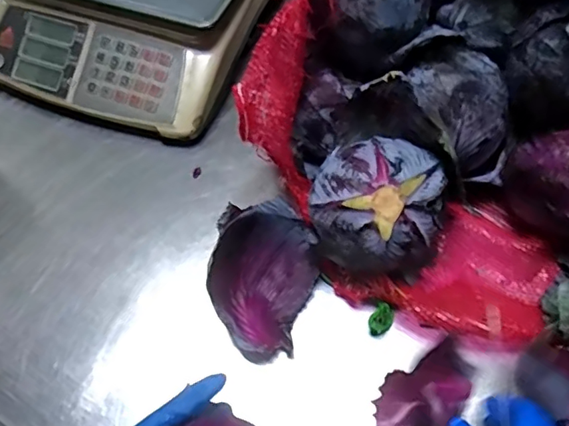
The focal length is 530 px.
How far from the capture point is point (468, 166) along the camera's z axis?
555mm

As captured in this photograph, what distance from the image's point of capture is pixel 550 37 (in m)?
0.467

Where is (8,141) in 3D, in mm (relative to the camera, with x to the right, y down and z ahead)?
(-341, -88, 657)

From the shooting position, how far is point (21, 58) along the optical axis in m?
0.691

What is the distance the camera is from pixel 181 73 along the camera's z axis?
25.03 inches

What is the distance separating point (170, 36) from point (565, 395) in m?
0.574

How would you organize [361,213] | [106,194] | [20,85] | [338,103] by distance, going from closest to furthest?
[361,213] < [338,103] < [106,194] < [20,85]

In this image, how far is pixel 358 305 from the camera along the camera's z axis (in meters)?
0.543

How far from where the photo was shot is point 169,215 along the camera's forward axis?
608mm

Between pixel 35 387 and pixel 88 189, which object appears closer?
pixel 35 387

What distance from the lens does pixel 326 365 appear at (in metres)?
0.553

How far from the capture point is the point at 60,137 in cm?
67.1

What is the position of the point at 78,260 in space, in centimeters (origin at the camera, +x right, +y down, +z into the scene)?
(-22.2, 5.1, 57.0)

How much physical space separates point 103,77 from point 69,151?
0.102 meters

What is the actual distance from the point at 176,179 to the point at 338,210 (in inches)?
9.26

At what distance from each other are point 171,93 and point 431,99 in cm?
30.7

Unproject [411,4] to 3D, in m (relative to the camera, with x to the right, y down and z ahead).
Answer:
(0.117, -0.193, 0.489)

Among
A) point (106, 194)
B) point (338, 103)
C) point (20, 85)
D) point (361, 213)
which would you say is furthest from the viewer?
point (20, 85)

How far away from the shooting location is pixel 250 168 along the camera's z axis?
2.124 feet

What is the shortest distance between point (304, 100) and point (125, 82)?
24.6 centimetres

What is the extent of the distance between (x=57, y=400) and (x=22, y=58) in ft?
1.451

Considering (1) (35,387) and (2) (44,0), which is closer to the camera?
(1) (35,387)

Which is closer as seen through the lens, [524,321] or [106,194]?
[524,321]
